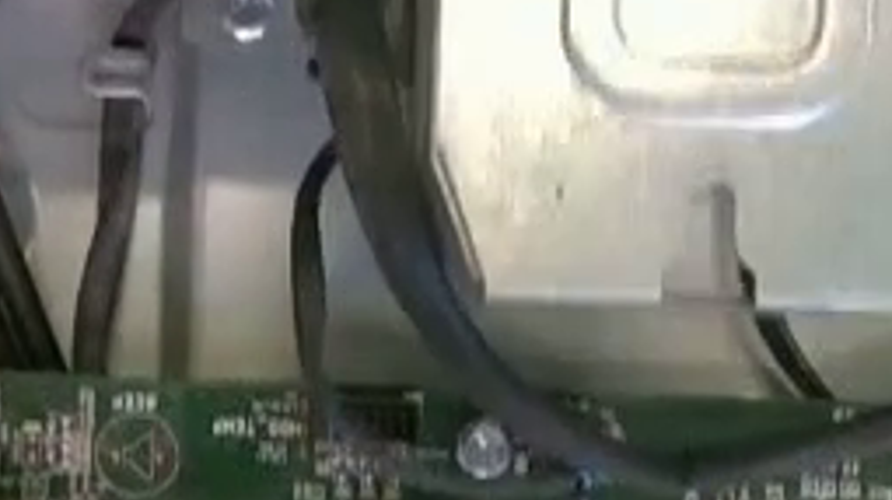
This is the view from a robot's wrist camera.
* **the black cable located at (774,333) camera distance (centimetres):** 21
